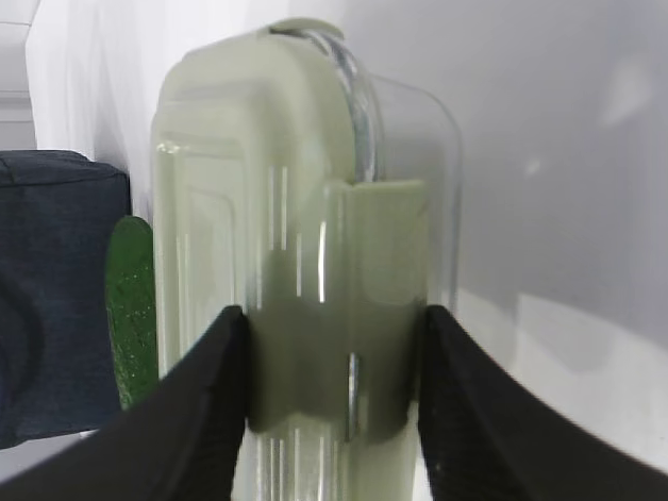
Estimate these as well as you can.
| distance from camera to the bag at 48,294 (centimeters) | 40.6 |
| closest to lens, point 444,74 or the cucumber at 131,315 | point 444,74 |
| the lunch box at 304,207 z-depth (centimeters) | 9.4 |
